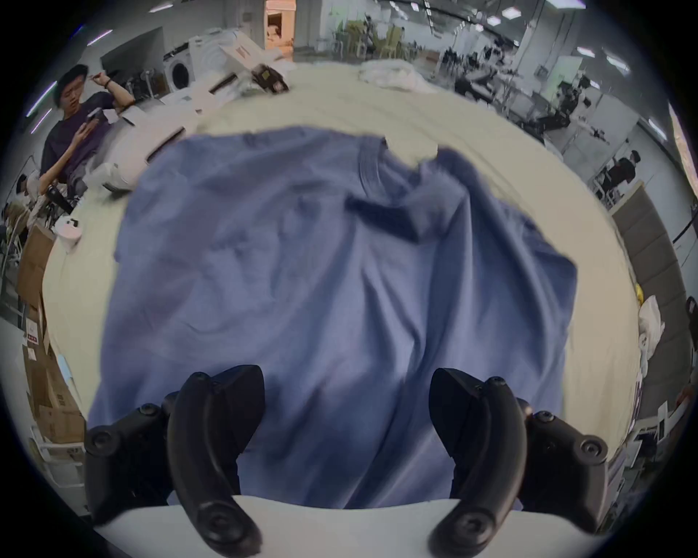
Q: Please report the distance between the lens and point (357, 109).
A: Roughly 29.0 centimetres
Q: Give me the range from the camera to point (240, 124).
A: Roughly 25.0 centimetres
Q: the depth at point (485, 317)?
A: Roughly 17.1 centimetres
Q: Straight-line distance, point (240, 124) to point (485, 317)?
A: Roughly 44.4 centimetres
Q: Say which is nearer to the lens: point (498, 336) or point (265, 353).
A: Point (265, 353)
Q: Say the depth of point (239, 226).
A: Roughly 16.8 centimetres
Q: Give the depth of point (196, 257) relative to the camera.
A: Roughly 15.0 centimetres
